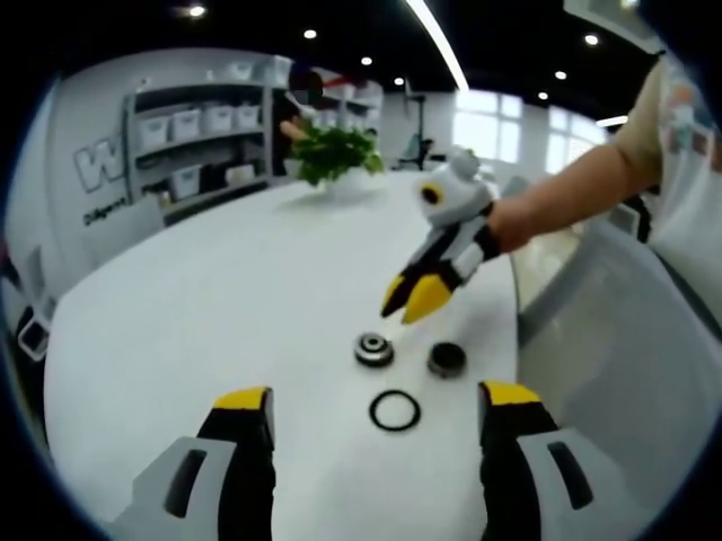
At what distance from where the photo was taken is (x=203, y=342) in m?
0.26

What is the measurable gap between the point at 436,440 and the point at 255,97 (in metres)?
3.11

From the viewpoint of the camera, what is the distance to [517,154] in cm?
370.0

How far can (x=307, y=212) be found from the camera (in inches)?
29.34

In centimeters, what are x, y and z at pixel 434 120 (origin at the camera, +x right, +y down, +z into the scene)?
(138.6, -329.4, 414.3)

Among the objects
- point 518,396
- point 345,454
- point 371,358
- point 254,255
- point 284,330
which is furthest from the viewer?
point 254,255

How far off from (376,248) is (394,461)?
0.40 metres

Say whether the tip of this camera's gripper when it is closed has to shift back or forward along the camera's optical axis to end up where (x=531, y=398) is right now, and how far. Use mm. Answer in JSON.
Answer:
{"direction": "back", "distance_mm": 39}

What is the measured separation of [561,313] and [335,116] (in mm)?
3628

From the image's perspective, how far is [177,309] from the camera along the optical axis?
313 mm

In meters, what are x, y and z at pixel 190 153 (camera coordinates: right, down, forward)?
(-1.846, -1.263, 1.713)

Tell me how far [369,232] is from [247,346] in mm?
401

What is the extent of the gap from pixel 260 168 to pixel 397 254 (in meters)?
2.71

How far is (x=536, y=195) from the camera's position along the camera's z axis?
0.23 meters

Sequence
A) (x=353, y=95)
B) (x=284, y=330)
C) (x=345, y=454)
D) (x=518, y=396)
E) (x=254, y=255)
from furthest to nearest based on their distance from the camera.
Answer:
(x=353, y=95) → (x=254, y=255) → (x=284, y=330) → (x=345, y=454) → (x=518, y=396)

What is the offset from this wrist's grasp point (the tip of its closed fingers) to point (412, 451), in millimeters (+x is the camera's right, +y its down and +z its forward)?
(33, 90, 46)

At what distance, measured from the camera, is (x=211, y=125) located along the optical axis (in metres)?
1.42

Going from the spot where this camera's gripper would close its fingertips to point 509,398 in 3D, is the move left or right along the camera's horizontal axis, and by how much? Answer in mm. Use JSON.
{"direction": "right", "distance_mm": 58}

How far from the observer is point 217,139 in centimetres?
176.1

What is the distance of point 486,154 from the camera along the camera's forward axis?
13.142 ft

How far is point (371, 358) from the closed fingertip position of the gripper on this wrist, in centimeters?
12.0

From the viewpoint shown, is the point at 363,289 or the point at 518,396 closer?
the point at 518,396

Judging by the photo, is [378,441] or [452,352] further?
[452,352]

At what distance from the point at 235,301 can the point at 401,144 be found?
505.2 centimetres

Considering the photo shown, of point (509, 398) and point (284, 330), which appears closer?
point (509, 398)

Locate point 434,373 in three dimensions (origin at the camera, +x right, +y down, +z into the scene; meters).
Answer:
(0.069, 0.102, 0.231)

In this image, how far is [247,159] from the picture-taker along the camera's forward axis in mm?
2357
